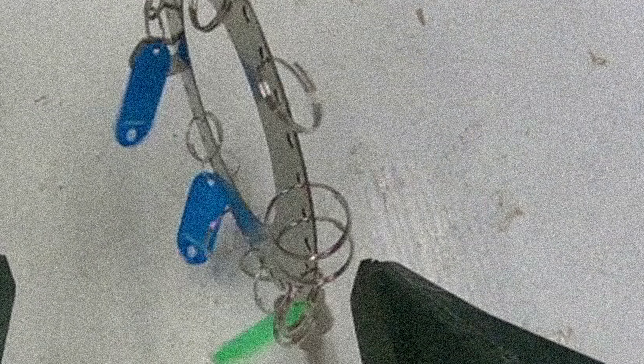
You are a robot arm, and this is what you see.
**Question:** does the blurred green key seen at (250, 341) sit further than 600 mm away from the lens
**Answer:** no

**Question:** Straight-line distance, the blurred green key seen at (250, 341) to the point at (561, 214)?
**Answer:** The blurred green key seen at (250, 341) and the point at (561, 214) are 160 mm apart.

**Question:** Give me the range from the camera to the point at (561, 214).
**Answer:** The point at (561, 214) sits 347 mm from the camera.

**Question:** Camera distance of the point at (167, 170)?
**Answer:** Along the camera's viewing axis, the point at (167, 170) is 384 mm out.

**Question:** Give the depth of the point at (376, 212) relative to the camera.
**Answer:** The photo places the point at (376, 212) at a depth of 359 mm.

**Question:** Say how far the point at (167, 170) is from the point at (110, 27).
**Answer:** The distance separating the point at (167, 170) and the point at (110, 27) is roughly 117 mm.

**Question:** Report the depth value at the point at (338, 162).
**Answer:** Looking through the camera, the point at (338, 162) is about 373 mm away.

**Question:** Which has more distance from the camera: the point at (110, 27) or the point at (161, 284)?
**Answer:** In terms of distance to the camera, between the point at (161, 284) and the point at (110, 27) the larger belongs to the point at (110, 27).

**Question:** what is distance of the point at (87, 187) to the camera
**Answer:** In camera coordinates, the point at (87, 187) has a depth of 387 mm.

